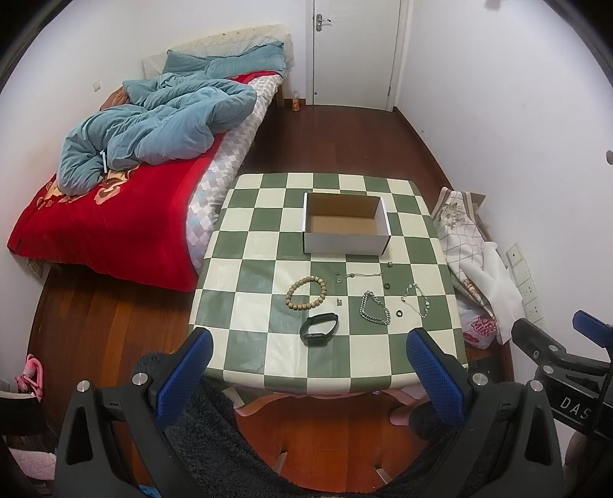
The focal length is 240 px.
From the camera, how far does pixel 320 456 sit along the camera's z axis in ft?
1.953

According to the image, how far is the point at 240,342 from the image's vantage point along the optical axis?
1.329 feet

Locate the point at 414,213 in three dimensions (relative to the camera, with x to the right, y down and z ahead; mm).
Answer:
(293, -130, 593)

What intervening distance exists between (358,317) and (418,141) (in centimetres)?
184.0

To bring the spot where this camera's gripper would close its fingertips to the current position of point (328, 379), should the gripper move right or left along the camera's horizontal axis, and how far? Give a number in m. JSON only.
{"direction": "right", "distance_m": 0.035}

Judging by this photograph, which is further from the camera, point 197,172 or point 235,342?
point 197,172

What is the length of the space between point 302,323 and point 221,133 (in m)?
0.779

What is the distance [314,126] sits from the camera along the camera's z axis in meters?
1.781

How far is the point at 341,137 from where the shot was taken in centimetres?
166.6

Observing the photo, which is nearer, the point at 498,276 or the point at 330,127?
the point at 498,276

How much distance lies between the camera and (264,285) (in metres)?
0.471

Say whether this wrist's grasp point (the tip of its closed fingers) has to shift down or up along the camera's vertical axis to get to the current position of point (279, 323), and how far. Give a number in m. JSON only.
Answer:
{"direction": "down", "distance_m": 0.084}

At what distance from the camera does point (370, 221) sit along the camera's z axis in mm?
568

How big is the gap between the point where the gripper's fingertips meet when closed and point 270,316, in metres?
0.321

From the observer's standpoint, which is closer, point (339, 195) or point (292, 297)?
point (292, 297)

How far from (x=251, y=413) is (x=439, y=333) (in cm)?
47.5

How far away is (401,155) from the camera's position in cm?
155.8

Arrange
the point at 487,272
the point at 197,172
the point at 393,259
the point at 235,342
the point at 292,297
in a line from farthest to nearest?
the point at 487,272, the point at 197,172, the point at 393,259, the point at 292,297, the point at 235,342

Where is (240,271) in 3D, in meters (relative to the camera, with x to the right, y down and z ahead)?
(-0.147, 0.025, 0.489)

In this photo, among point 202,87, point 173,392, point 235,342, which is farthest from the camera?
point 202,87

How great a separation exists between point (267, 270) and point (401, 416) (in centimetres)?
63.6

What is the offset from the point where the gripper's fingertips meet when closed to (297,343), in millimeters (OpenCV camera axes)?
(-19, 116, 278)

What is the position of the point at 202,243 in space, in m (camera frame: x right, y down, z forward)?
(-0.286, -0.044, 0.590)

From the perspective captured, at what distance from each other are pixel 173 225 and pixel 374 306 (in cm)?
53.3

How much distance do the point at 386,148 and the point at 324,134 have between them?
506 millimetres

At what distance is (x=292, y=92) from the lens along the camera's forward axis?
6.465ft

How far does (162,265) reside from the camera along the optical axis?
633mm
